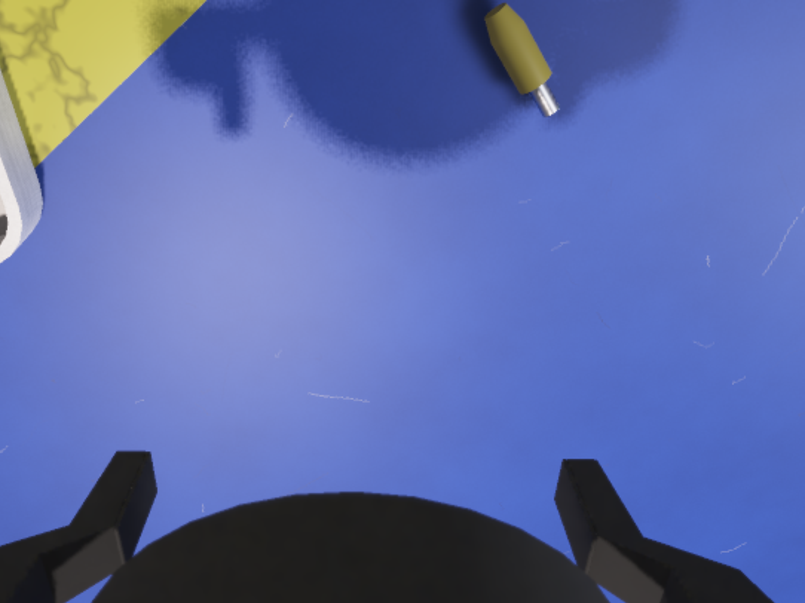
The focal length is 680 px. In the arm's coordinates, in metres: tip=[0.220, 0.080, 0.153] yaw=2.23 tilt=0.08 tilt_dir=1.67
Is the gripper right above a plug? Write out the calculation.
Plug: pixel (522, 57)
Going straight down, the gripper lands at: (338, 257)
Gap right in the image ≈ 0.051 m
Gap up in the image ≈ 0.066 m
Image right, in the arm's axes = (cos(yaw), sin(yaw)) = (cos(2.23), sin(2.23)) = (-0.612, 0.790)
Image up, in the arm's axes = (-sin(yaw), cos(yaw)) = (-0.790, -0.612)
Move = gap right × image right + gap up × image up = 0.051 × (-0.612, 0.790) + 0.066 × (-0.790, -0.612) = (-0.083, 0.000) m
New position = tip + move = (0.220, 0.080) + (-0.083, 0.000) = (0.137, 0.080) m
Length of the move = √((-0.083)² + 0.000²) = 0.083 m
Lined up (within 0.02 m)? 0.083 ≥ 0.02, so no
